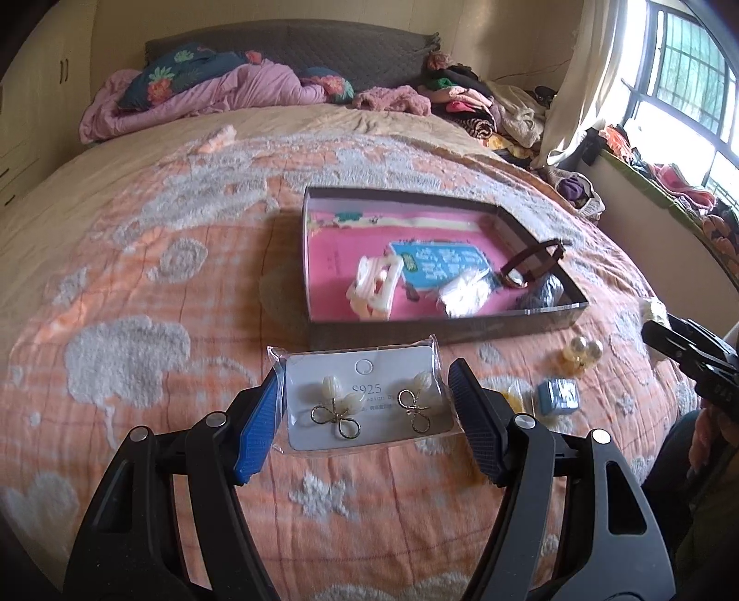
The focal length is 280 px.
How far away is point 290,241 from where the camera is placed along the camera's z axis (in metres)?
0.31

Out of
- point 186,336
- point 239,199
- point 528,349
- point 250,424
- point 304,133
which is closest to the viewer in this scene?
point 250,424

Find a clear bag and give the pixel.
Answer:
(365, 398)

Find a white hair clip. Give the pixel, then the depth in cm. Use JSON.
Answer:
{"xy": [374, 287], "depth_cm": 23.1}

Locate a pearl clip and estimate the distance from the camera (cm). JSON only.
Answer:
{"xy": [580, 354], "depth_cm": 22.6}

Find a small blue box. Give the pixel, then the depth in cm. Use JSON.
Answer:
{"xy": [559, 395], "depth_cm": 18.8}

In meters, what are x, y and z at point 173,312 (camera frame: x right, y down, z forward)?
(-0.176, 0.016, 0.214)

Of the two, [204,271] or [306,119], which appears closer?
[204,271]

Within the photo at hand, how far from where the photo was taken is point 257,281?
0.26 metres

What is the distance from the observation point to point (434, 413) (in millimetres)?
102

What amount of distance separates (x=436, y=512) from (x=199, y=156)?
69.5 cm

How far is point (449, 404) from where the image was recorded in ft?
0.35

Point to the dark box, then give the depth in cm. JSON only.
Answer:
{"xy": [444, 331], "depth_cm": 21.6}

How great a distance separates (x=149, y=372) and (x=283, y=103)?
1.40 meters

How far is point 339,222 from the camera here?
354 mm

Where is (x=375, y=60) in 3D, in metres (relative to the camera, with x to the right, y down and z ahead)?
(0.048, -1.594, 1.463)

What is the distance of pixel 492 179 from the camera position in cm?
64.4

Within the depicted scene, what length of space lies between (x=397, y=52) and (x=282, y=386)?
2.19 m

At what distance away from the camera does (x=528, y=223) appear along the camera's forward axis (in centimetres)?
46.3

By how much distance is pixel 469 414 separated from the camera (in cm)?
8.8

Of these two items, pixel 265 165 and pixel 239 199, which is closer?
pixel 239 199

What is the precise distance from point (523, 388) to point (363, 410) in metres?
0.19
